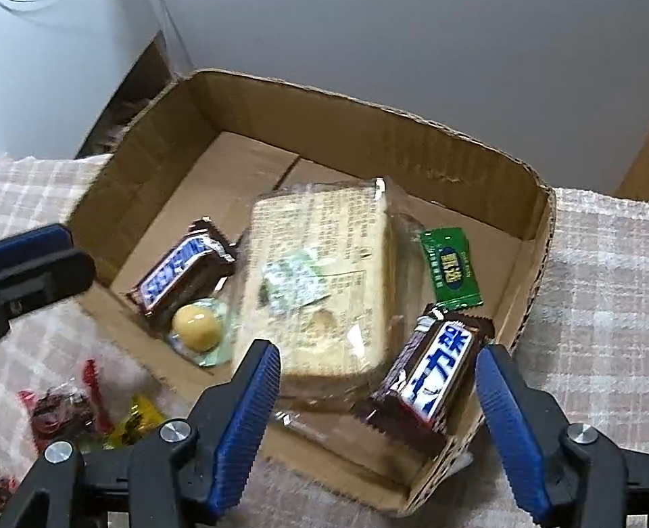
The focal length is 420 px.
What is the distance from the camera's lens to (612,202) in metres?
0.220

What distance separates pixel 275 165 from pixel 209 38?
0.566 m

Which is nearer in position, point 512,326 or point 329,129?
point 512,326

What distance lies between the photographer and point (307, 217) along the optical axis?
0.217 m

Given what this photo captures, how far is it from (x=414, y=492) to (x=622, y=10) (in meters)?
0.651

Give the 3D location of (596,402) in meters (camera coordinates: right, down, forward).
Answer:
(0.143, 0.077, 0.180)

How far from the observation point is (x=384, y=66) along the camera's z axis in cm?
65.9

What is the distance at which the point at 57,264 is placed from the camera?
13.6cm

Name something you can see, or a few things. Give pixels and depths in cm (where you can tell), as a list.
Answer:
- green packet (450, 271): 21.6 cm
- wrapped cracker pack (325, 277): 20.1 cm
- shallow cardboard box (528, 250)
- clear wrapper (197, 328)

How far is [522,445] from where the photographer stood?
0.074 metres

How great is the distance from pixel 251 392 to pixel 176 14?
2.536 ft

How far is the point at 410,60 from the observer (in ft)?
2.067

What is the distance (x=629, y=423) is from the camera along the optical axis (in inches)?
6.65

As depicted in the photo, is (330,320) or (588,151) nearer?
(330,320)

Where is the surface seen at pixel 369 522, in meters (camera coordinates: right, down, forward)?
(0.019, 0.133, 0.185)

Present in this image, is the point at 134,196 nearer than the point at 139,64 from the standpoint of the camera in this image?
Yes

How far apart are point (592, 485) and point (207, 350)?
0.213 meters

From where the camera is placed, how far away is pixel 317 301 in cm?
19.7
